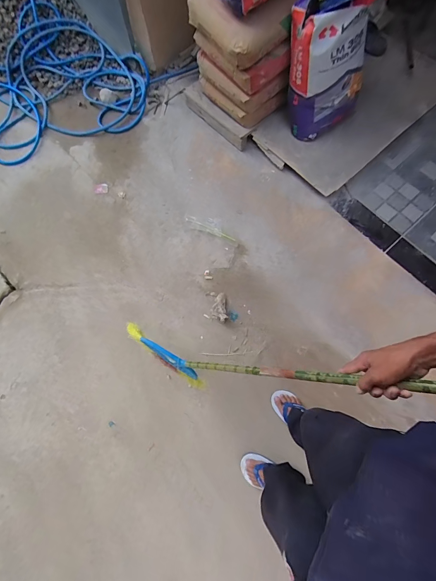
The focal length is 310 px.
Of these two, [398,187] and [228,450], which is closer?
[228,450]

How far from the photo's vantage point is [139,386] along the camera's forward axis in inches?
51.79

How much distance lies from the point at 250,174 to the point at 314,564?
1.452 m

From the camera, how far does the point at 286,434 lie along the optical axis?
4.003 feet

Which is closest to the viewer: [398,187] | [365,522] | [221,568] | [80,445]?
[365,522]

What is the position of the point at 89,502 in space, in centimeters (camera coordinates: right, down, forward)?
(-48.2, 78.9, 119.8)

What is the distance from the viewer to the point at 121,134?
1723 millimetres

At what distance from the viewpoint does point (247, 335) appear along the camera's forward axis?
4.426 feet

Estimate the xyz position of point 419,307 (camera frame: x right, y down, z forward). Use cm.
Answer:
(82.2, 6.5, 127.7)

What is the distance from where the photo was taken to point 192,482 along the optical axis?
47.86 inches

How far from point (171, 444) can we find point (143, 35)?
2054 mm

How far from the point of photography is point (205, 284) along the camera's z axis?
4.714 ft

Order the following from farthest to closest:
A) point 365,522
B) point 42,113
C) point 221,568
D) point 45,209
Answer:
point 42,113
point 45,209
point 221,568
point 365,522

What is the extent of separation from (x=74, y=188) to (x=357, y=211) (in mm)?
1449

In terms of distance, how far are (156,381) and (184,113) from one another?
1411mm

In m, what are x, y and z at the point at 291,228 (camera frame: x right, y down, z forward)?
(0.341, -0.296, 1.437)

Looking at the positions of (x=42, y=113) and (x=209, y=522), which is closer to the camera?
(x=209, y=522)

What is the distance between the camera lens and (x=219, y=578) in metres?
1.126

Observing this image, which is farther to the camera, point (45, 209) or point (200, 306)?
point (45, 209)

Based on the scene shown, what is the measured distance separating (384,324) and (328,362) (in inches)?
11.06

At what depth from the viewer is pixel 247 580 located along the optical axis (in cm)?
111.2

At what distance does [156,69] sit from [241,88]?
0.798m

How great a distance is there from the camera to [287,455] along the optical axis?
47.15 inches
